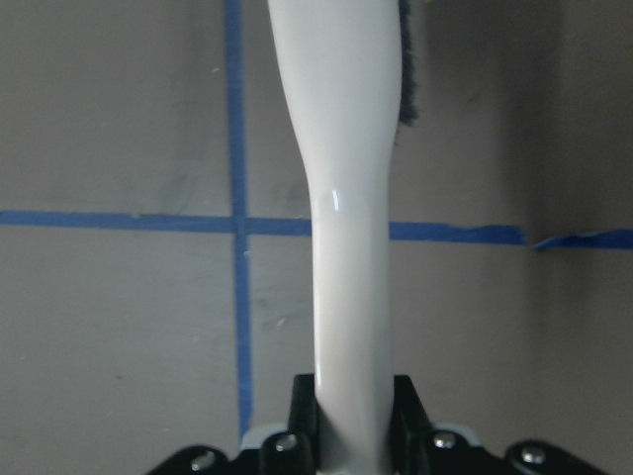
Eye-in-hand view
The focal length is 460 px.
- camera range to the spot at (x=371, y=293): 12 cm
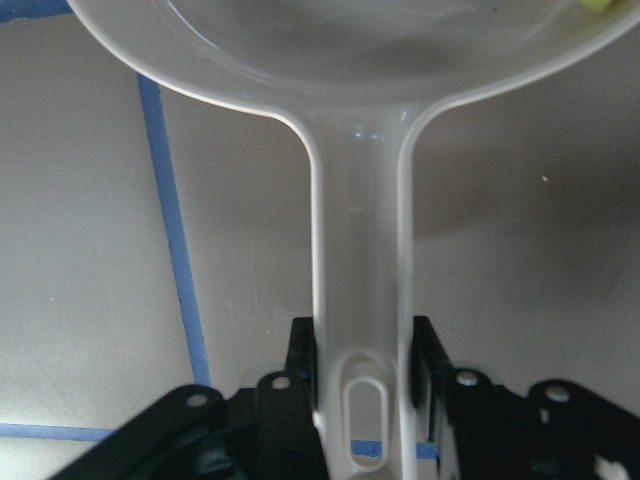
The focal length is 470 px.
- camera range to the spot at (x=588, y=57): 19 cm
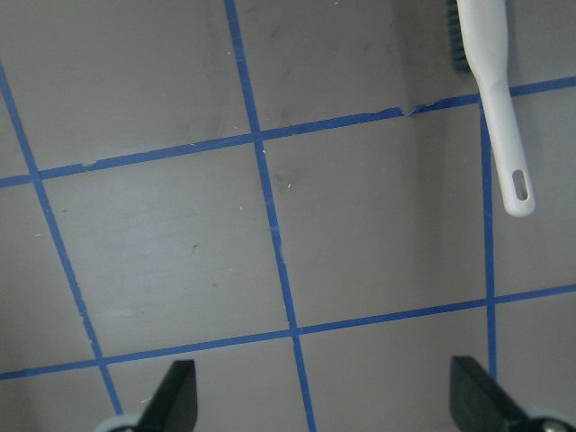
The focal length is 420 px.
- camera range to the spot at (x=445, y=255): 48 cm
